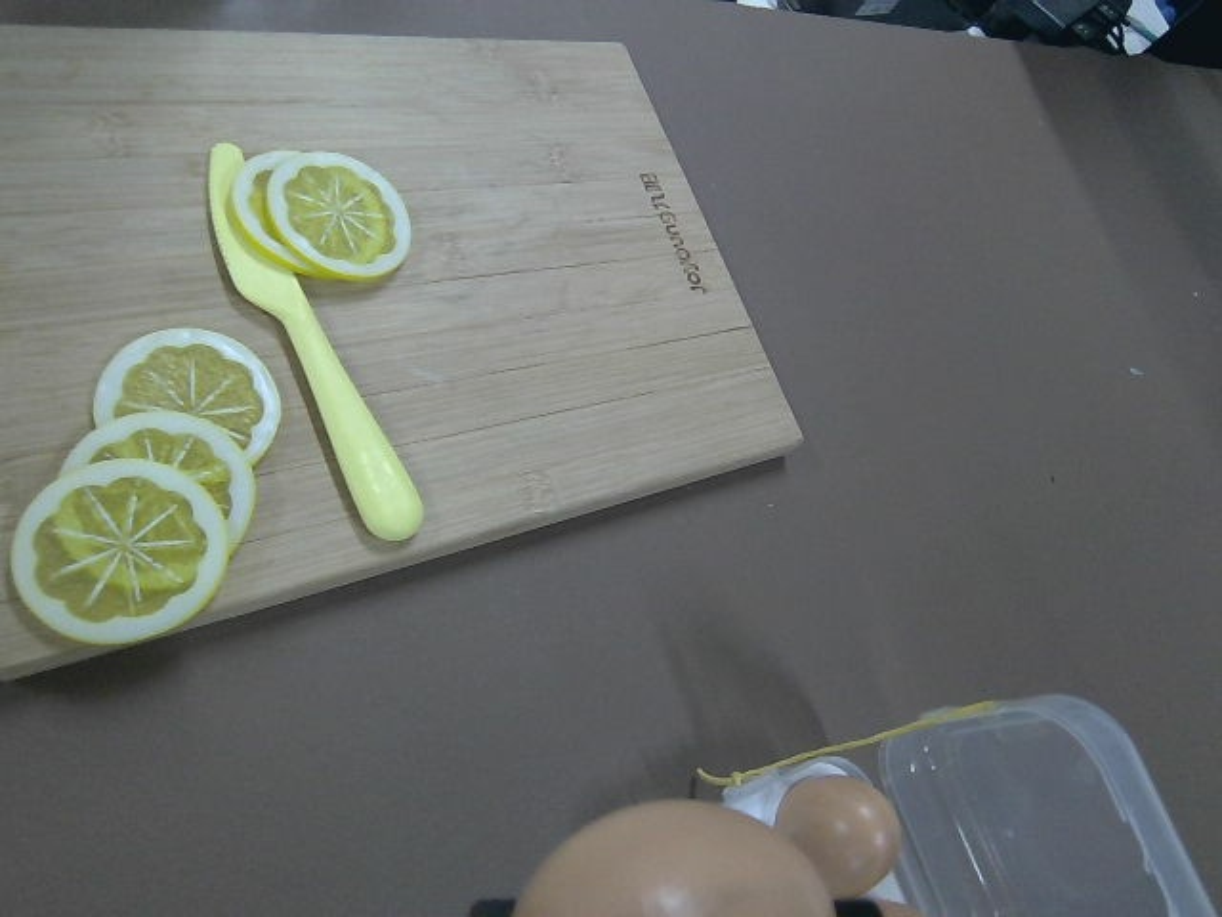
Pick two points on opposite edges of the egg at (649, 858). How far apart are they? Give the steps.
True span: about 4.5 cm
Opposite edges: (547, 858), (804, 858)
Span in pixels = 804 - 547 = 257 px
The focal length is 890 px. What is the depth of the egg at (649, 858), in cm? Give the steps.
Depth = focal length * true span / span in pixels = 890 * 4.5 / 257 = 15.6 cm
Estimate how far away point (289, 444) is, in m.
0.315
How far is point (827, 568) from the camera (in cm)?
42.3
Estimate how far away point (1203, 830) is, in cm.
46.6
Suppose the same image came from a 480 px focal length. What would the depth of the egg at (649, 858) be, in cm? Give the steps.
Depth = focal length * true span / span in pixels = 480 * 4.5 / 257 = 8.4 cm
